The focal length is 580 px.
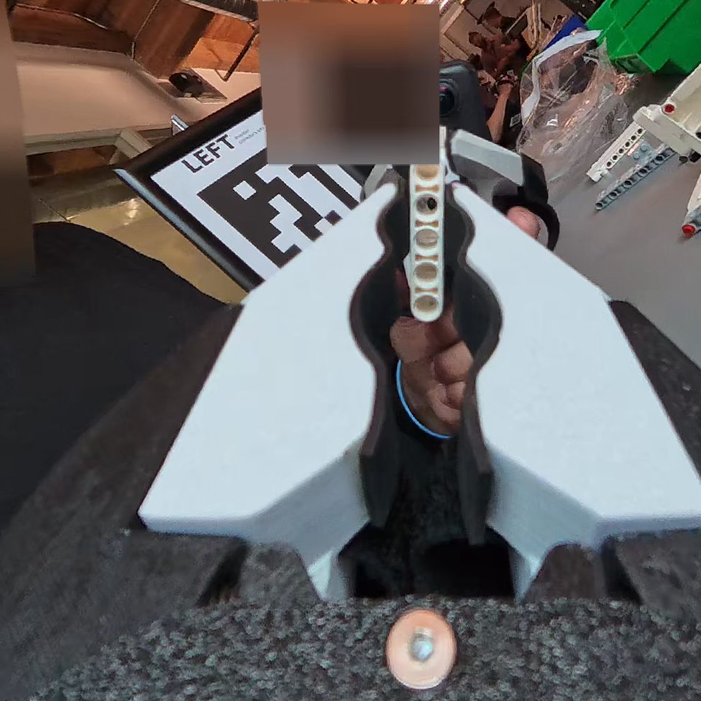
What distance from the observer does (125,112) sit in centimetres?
353.0

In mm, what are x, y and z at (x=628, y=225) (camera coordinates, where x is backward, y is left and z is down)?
(-361, -190, -85)

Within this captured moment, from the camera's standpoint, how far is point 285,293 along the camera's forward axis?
0.10 metres

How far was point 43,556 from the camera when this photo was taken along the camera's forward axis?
7.0 centimetres

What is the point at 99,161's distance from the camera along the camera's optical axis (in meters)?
4.10

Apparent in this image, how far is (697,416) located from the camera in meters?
0.07

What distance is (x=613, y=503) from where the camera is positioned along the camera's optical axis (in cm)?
6.5

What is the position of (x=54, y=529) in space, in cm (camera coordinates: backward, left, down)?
(-7.2, 3.1, 1.8)

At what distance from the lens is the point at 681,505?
6.4 centimetres

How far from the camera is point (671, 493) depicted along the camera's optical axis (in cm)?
6.5

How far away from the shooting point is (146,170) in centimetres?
63.5

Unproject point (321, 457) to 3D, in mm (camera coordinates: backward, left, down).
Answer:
(-74, 3, 12)

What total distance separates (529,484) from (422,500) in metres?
0.27
